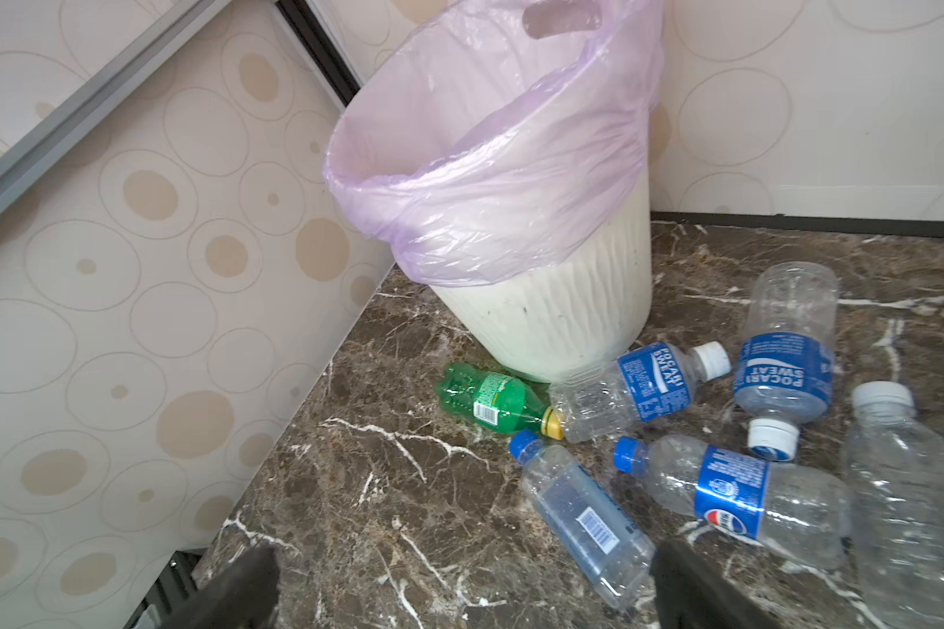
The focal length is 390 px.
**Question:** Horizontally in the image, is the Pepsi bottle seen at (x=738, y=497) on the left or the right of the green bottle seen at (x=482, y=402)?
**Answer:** right

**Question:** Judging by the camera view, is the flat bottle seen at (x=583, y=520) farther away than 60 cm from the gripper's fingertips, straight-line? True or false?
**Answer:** false

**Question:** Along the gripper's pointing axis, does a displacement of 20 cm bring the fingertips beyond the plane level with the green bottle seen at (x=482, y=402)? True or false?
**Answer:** false

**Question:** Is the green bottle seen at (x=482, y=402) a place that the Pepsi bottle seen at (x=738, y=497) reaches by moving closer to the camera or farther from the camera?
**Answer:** farther

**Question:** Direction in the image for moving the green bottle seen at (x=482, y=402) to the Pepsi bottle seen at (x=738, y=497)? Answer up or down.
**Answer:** down

